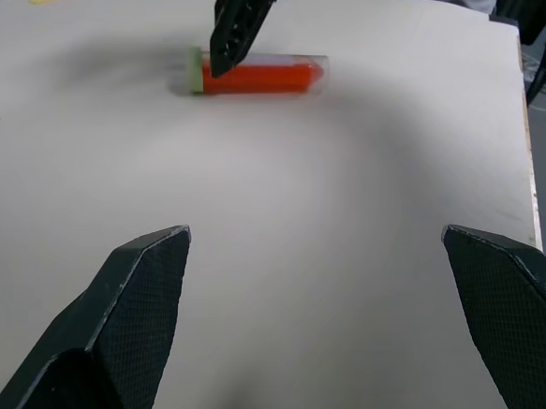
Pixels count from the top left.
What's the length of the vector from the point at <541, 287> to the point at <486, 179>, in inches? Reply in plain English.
It comes to 8.4 inches.
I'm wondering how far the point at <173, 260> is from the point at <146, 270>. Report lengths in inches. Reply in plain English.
~0.6 inches
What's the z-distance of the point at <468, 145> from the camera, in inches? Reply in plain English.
Depth: 10.9 inches.
